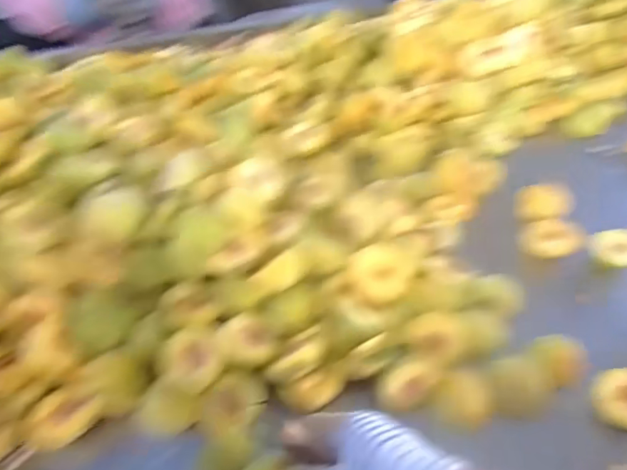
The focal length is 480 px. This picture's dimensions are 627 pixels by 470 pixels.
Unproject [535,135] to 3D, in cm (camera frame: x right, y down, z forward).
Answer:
(37.6, -16.8, 79.2)

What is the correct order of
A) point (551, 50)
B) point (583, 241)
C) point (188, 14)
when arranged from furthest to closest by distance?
1. point (188, 14)
2. point (551, 50)
3. point (583, 241)

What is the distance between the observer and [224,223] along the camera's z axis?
523 mm

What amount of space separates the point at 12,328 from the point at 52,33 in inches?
38.60

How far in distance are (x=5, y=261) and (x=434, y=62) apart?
66.7 centimetres

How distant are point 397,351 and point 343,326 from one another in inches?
2.43

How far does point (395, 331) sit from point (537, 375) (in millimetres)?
150

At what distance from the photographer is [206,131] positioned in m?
0.701

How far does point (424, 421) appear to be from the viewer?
1.536 ft

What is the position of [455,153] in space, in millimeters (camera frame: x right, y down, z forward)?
(230, -131, 762)

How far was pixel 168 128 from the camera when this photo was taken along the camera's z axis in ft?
2.149

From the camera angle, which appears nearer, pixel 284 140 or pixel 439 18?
pixel 284 140

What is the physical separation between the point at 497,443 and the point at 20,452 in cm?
47.2

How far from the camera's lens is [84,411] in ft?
1.611

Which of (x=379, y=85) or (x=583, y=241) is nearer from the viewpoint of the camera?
(x=583, y=241)

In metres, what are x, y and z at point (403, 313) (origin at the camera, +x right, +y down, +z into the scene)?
(0.097, 0.084, 0.509)

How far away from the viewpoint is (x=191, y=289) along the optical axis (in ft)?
1.728

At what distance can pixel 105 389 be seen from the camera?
1.604 feet

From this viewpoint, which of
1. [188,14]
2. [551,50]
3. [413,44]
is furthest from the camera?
[188,14]

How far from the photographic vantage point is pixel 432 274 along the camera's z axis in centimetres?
56.2

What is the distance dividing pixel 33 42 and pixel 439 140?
101.7 centimetres

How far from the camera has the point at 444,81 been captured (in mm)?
792

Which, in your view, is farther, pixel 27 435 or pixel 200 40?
pixel 200 40
